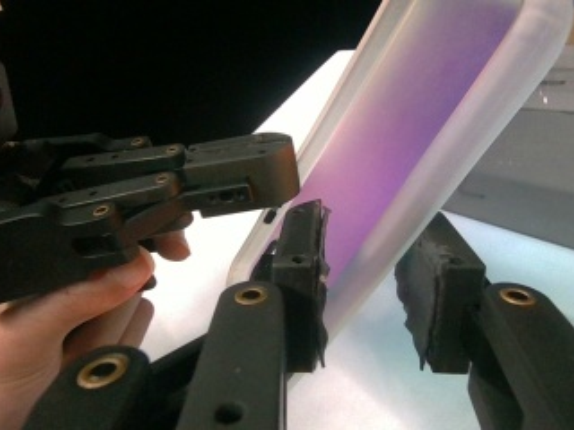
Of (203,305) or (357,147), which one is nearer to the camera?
(357,147)

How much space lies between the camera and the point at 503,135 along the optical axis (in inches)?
11.24

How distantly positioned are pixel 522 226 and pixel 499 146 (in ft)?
0.266

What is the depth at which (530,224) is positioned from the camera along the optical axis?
227 mm

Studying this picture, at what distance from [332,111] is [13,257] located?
11.7 centimetres

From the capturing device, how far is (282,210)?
16.2 cm

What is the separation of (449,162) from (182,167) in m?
0.104

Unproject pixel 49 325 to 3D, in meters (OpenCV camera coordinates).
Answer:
(-0.084, 0.039, 0.147)

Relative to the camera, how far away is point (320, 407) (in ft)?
0.741

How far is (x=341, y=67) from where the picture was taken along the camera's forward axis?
1.674 ft

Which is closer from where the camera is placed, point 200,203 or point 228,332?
point 228,332

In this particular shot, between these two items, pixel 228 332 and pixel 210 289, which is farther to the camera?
pixel 210 289

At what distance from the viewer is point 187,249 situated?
179 mm

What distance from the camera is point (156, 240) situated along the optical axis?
16.7cm

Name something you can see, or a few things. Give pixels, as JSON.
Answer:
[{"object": "case", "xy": [418, 135]}]

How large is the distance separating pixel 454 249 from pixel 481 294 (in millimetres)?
10

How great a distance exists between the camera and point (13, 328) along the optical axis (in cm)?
14.5

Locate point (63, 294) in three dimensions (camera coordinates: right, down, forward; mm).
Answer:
(-78, 28, 144)
